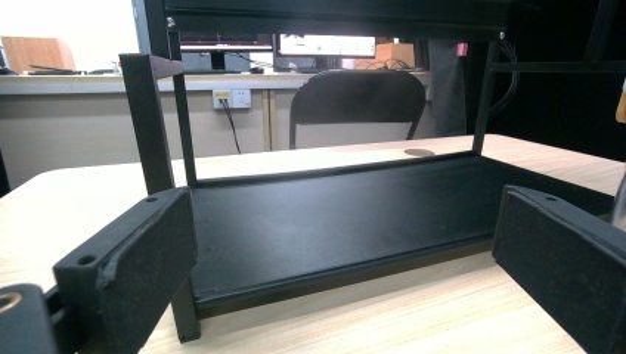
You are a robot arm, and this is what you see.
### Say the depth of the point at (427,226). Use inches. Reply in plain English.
The distance between the lens and the point at (427,226) is 11.7 in.

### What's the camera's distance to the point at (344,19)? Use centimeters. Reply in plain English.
The point at (344,19) sits 30.7 cm from the camera.

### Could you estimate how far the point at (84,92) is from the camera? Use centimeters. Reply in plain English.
The z-distance from the camera to the point at (84,92) is 128.6 cm.

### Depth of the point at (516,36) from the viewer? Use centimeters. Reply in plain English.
The camera is separated from the point at (516,36) by 137.9 cm.

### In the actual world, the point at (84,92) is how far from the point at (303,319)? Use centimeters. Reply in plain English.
The distance from the point at (84,92) to the point at (303,319) is 147.6 cm.

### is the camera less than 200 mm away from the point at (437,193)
No.

